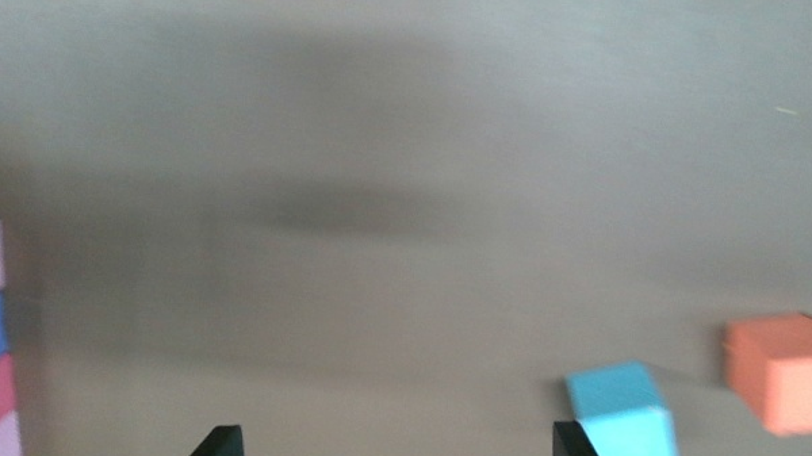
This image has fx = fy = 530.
[INFO] the pink block at (793, 366) along-axis offset from the jaw tips (cm): 16.8
[INFO] the pink block at (793, 366) lateral offset from the gripper axis (cm): right 24.6
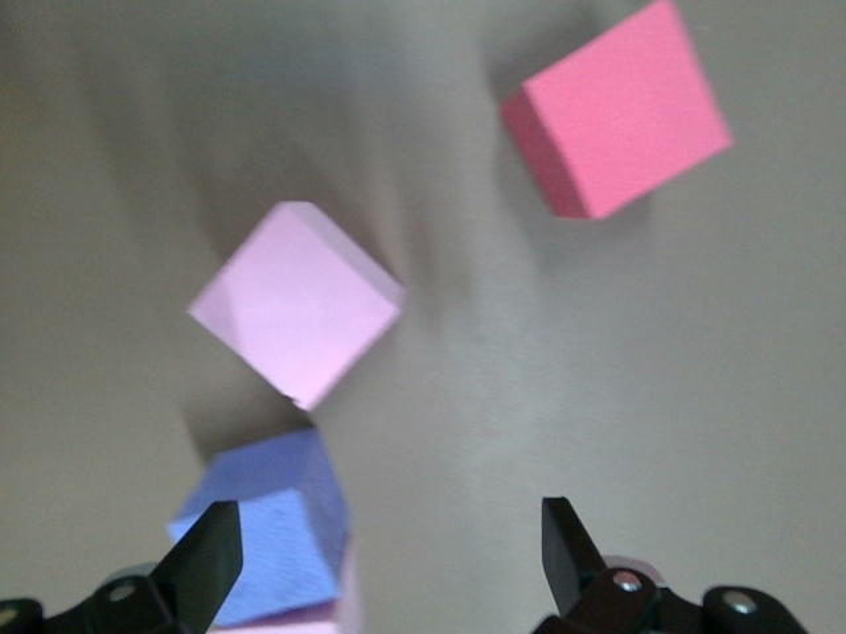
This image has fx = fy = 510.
[INFO] the purple block at (280, 478) along-axis offset from the jaw tips (cm): 6.9
[INFO] the purple block at (280, 478) lateral offset from the gripper axis (cm): left 5.5
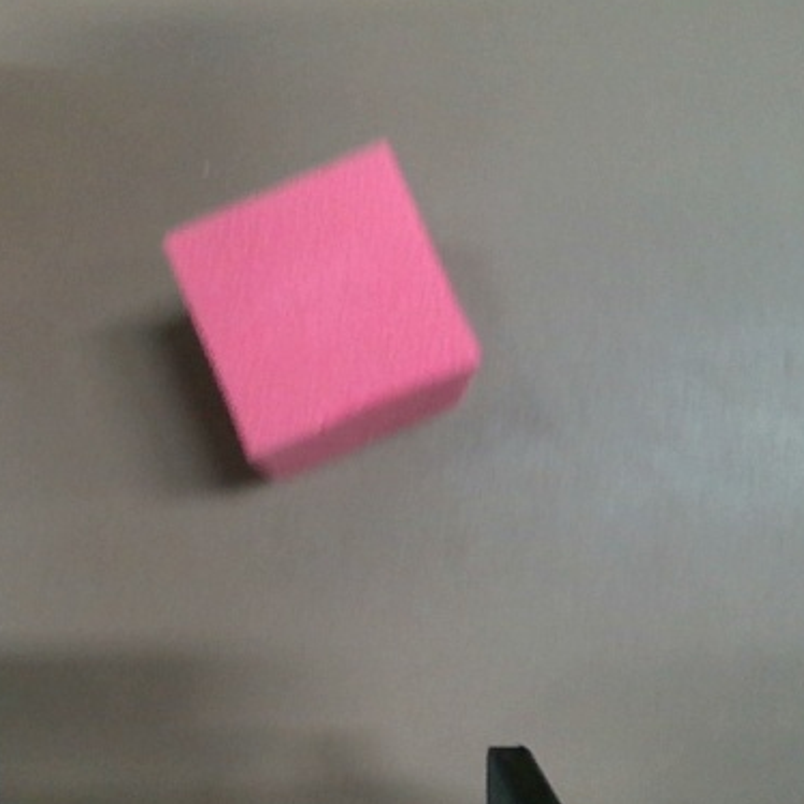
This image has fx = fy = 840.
[INFO] the pink block at (334, 334) along-axis offset from the jaw tips (cm): 4.2
[INFO] the pink block at (334, 334) lateral offset from the gripper axis (cm): right 1.9
